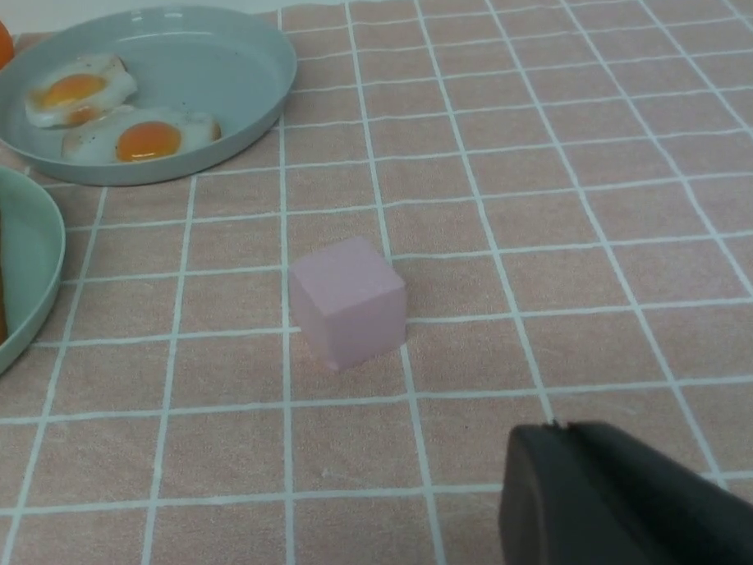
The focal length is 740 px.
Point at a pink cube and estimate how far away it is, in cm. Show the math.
Position in the image: (348, 298)
Edges: (327, 246), (372, 358)
Size in the image = √((372 - 327)² + (358 - 246)²) = 121 px
Physical size ≈ 4.7 cm
Distance = focal length × physical size / size in the image = 740 × 4.7 / 121 = 28.7 cm
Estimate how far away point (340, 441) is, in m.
0.27
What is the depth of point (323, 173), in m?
0.39
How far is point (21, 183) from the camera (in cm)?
38.3
